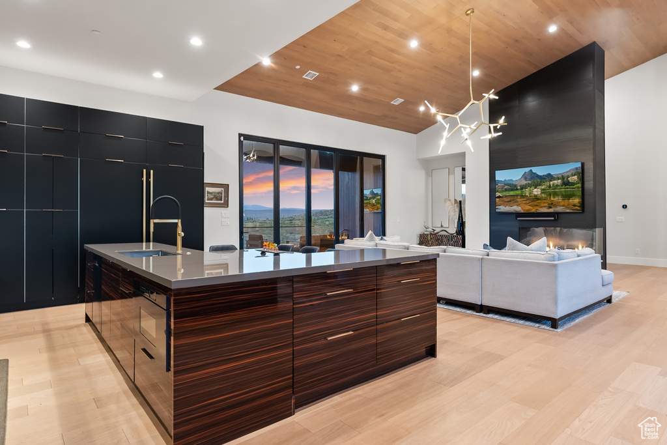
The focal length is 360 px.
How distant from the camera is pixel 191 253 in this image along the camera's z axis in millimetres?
2900

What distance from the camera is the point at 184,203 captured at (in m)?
5.13

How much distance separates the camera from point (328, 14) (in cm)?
321

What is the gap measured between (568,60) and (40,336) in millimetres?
8849

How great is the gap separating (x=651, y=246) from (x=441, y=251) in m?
6.35

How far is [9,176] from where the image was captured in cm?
405

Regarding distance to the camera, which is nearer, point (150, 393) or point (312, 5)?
point (150, 393)

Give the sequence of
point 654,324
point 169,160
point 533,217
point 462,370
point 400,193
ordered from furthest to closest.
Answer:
point 400,193 → point 533,217 → point 169,160 → point 654,324 → point 462,370

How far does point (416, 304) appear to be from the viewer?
268 cm

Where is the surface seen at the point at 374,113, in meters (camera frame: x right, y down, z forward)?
(0.88, -2.36, 7.80)

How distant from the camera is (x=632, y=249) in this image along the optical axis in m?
8.05

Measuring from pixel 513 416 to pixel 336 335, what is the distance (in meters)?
1.06

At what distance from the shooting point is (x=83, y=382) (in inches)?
95.2

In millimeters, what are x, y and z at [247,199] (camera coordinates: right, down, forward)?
(-1535, -417, 6426)

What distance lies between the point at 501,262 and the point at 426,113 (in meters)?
5.19

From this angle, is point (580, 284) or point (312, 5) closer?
point (312, 5)

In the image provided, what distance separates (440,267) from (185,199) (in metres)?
3.61

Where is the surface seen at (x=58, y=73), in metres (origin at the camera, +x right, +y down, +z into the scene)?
(-3.40, -1.84, 4.47)

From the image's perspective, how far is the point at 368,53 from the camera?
564cm

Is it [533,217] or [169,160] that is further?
[533,217]

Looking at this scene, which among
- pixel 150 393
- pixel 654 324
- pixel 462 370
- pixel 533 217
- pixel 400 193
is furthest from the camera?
pixel 400 193

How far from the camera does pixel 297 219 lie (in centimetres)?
721

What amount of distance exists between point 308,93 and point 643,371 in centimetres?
586
